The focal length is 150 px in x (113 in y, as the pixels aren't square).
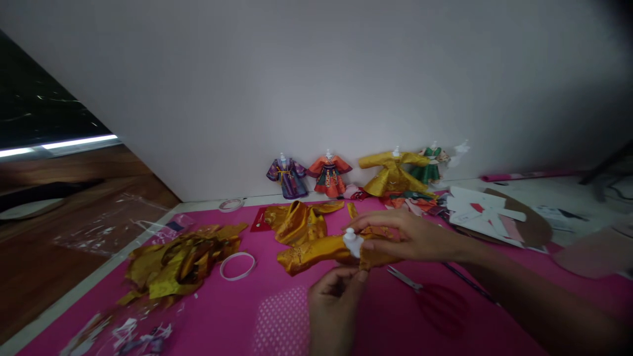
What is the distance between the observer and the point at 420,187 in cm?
56.1

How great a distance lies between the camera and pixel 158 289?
32.8cm

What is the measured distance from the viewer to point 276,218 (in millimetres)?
560

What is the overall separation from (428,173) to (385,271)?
49.7 centimetres

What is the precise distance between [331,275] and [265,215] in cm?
43.5

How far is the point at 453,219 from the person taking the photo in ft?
1.53

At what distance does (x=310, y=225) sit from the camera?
18.27 inches

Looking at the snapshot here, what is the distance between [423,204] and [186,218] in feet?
2.75

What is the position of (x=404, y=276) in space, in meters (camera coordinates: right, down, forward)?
(0.185, 0.287, 0.347)

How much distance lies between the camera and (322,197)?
0.69 meters

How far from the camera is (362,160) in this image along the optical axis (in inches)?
23.02

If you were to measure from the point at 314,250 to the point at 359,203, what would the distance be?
1.348 feet

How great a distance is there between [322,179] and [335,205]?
14.7cm

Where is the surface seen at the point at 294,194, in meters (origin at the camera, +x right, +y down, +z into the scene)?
(-0.117, 0.077, 0.646)

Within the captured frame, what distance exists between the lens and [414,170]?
656mm

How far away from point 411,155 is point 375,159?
12.4 centimetres

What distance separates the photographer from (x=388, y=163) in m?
0.56

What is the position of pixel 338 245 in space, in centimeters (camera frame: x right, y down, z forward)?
(2.1, 11.5, 20.4)
